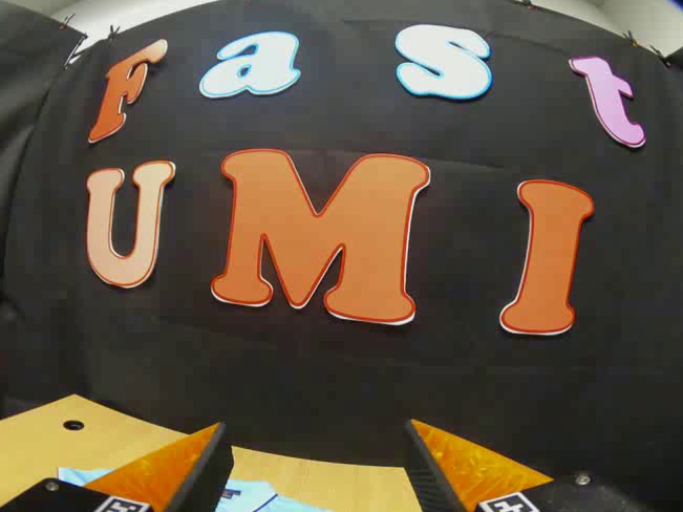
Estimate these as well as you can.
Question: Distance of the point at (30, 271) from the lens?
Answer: Around 53.7 centimeters.

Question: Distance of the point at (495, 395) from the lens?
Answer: Around 53.0 centimeters.

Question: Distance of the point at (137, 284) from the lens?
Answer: Around 58.0 centimeters.

